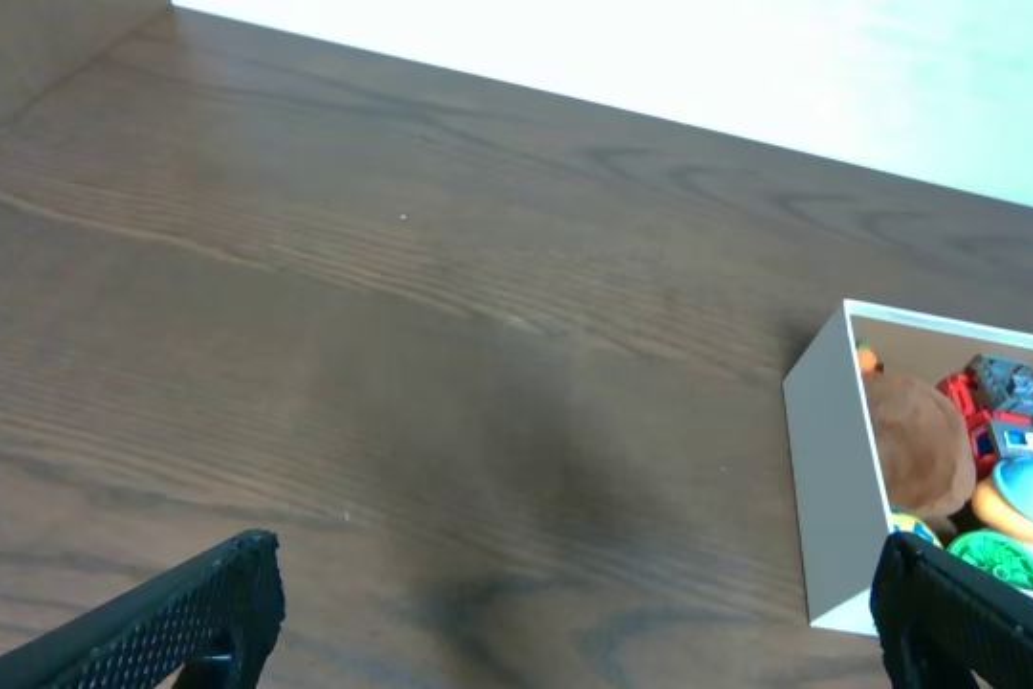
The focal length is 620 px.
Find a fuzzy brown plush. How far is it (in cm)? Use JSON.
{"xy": [915, 418], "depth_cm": 38.3}
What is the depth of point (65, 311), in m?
0.44
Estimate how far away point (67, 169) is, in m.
0.53
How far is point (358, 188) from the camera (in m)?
0.56
